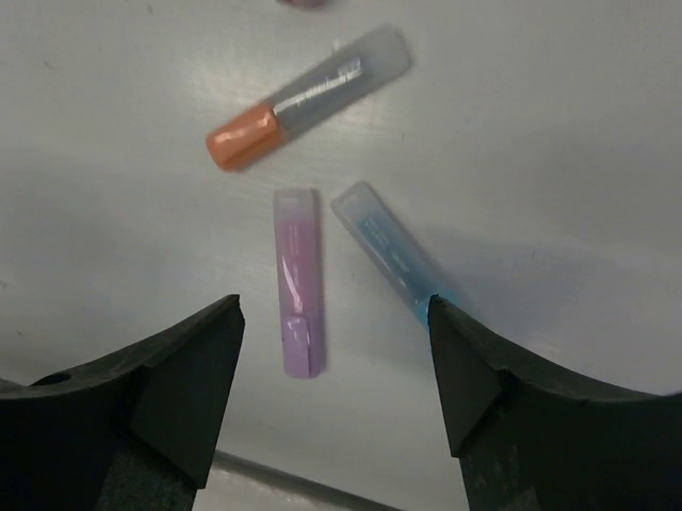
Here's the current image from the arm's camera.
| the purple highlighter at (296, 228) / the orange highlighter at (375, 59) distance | 100 mm. |
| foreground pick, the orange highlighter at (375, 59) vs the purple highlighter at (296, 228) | The orange highlighter. |
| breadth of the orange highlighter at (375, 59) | 24 mm. |
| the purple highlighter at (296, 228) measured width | 26 mm. |
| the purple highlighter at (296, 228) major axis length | 115 mm. |
